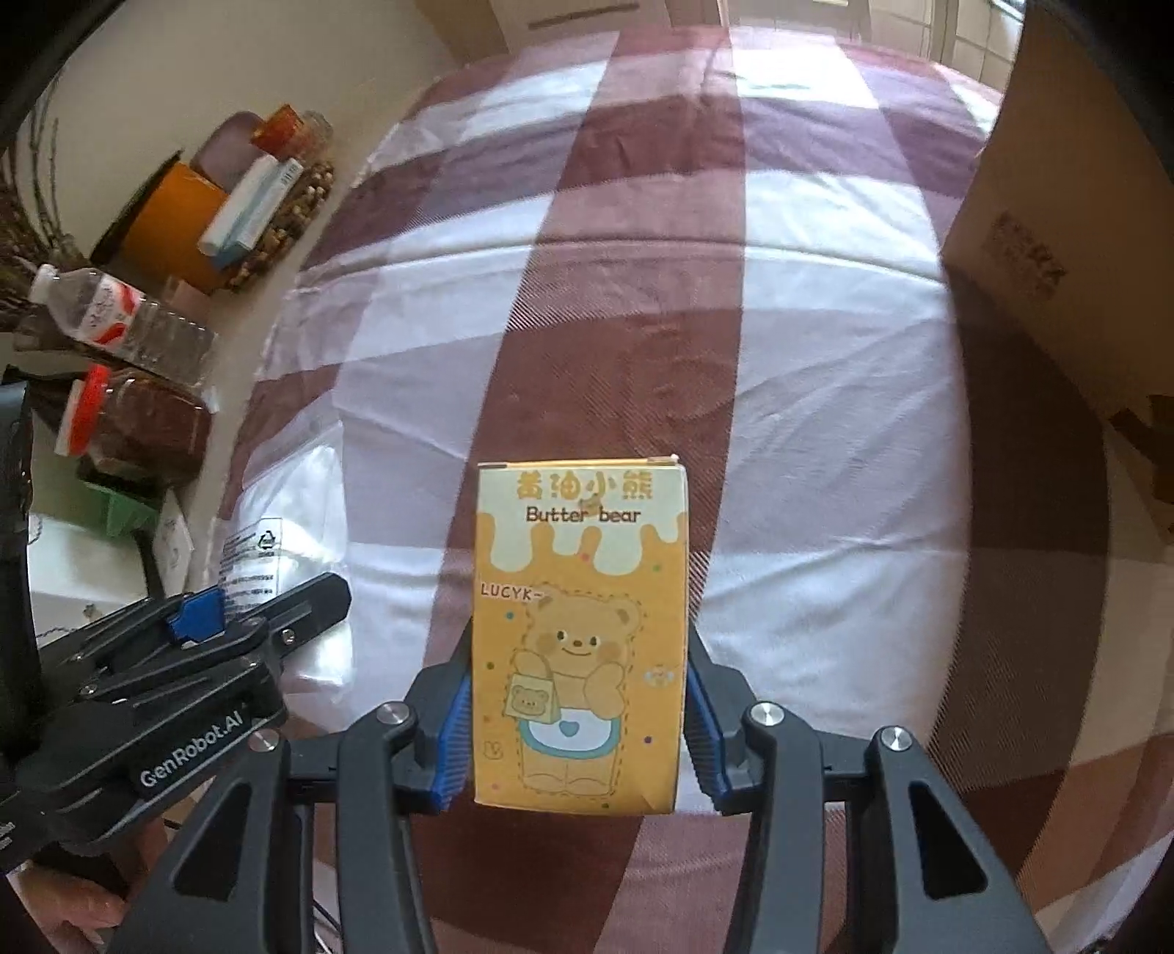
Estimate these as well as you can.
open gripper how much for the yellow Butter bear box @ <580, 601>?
The yellow Butter bear box @ <580, 601>: about 4.5 centimeters.
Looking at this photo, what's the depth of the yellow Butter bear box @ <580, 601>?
About 9.1 centimeters from the camera.
